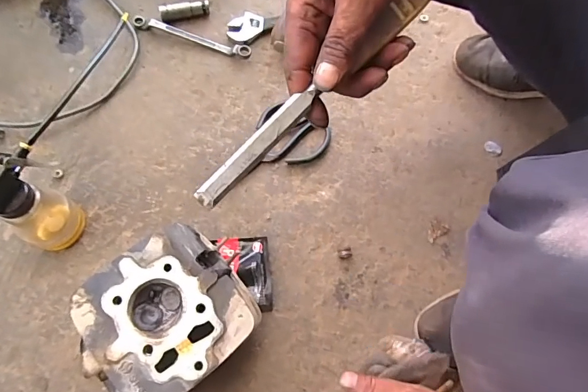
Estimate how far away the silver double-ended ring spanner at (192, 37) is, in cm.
61.7
